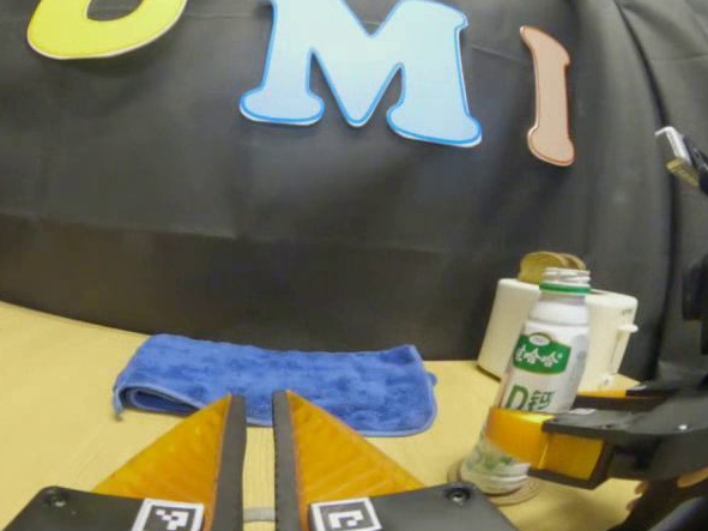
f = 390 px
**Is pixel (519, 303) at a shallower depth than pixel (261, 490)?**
no

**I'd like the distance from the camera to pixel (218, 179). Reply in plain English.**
Around 54.1 centimeters.

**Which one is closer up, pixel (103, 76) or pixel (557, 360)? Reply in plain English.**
It looks like pixel (557, 360) is nearer.

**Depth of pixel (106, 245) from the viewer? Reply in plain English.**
That's 50.8 centimeters.

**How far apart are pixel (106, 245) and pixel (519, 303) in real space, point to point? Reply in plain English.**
Straight line: 66.1 centimeters.

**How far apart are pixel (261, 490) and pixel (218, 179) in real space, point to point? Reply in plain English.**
Somewhere around 47.6 centimeters.

